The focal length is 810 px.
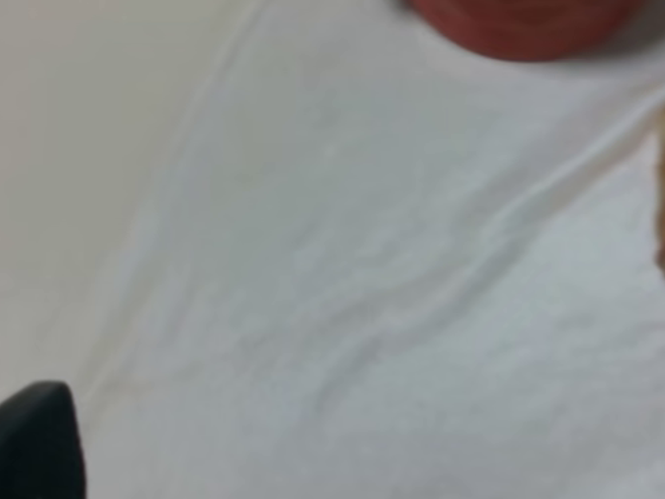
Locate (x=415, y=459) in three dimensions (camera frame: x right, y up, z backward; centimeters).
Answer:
(3.5, -8.8, -34.5)

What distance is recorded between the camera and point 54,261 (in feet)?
1.297

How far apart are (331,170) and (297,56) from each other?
6.8cm

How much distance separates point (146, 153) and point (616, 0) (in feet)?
0.777

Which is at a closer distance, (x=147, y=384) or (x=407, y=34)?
(x=147, y=384)

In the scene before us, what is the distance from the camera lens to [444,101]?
40.3 centimetres

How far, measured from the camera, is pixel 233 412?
36.1 cm

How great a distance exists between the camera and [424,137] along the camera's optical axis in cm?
39.7

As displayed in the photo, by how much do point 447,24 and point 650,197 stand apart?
129 millimetres

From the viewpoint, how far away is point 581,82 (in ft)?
1.308

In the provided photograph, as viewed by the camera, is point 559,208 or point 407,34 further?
point 407,34

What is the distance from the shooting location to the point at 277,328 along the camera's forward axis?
14.64 inches

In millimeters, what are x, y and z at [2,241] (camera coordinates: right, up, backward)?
(-158, 4, -402)

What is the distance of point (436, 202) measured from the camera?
385mm

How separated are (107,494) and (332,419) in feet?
0.326

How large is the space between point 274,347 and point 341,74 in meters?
0.145

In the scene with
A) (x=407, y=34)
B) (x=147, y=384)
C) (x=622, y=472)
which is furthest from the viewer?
(x=407, y=34)

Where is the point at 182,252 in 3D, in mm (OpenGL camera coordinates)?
(-71, -1, -390)

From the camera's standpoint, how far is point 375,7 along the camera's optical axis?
42.6 cm

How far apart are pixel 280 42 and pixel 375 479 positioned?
225mm

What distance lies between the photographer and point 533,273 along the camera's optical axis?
1.206ft

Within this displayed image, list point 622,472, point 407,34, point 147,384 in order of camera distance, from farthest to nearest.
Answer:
1. point 407,34
2. point 147,384
3. point 622,472

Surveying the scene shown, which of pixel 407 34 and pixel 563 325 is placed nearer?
pixel 563 325
